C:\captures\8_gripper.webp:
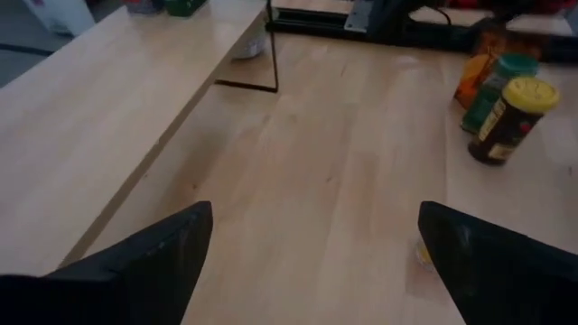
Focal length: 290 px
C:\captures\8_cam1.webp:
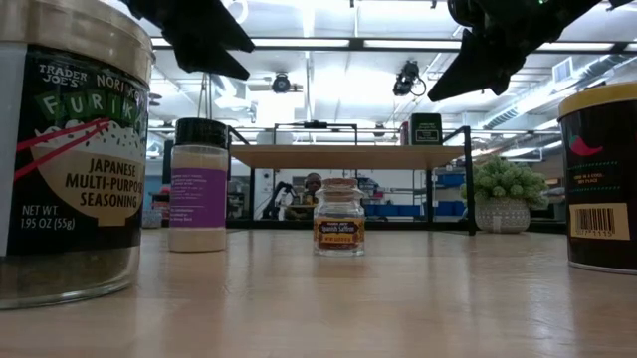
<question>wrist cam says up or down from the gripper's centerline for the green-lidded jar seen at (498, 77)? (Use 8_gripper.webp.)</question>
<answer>up</answer>
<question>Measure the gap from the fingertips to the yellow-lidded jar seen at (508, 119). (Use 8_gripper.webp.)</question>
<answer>0.339 m</answer>
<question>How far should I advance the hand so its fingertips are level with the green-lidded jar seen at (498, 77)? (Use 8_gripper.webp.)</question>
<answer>0.277 m</answer>
